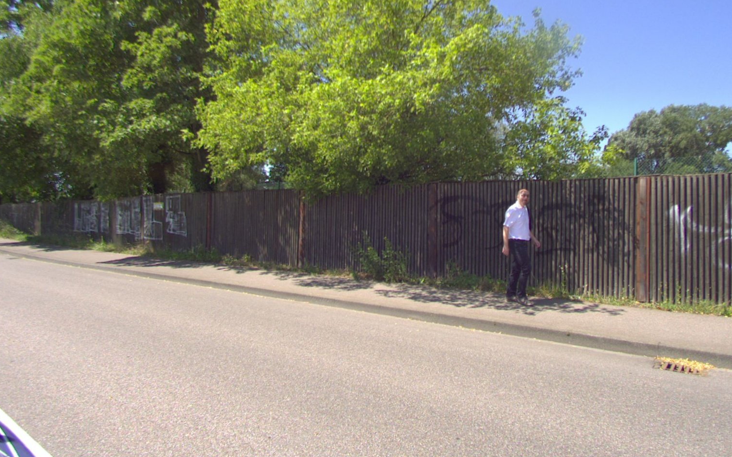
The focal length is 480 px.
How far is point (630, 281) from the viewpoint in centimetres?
778

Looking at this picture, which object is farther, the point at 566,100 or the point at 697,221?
the point at 566,100

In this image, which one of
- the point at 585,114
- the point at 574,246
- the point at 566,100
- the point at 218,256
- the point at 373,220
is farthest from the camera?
the point at 218,256

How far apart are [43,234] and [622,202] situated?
81.0ft

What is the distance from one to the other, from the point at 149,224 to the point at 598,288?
14.7 meters

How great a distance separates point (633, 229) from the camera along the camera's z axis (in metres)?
7.74

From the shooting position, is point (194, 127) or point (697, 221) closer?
point (697, 221)

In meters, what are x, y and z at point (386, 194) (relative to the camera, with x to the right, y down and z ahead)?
(0.47, -0.76, 10.88)

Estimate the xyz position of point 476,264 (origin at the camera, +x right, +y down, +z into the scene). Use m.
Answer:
(2.21, 0.70, 9.51)

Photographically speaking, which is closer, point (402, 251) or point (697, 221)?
point (697, 221)

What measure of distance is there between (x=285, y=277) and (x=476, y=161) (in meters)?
5.08

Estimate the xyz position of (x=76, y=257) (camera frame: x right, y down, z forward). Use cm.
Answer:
(-988, 94, 1705)

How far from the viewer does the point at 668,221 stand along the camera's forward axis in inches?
291

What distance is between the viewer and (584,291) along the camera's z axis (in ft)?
26.8

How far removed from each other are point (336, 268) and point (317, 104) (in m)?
4.60

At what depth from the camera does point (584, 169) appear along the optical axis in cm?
916

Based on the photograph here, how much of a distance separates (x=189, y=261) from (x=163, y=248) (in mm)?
2466

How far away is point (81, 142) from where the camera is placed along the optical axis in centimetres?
1539

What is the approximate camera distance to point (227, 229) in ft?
47.4

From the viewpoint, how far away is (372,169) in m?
10.8

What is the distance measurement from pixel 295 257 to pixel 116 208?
1016 cm

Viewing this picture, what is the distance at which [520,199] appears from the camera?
24.9 feet

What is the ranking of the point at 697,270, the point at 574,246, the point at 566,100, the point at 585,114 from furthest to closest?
1. the point at 566,100
2. the point at 585,114
3. the point at 574,246
4. the point at 697,270
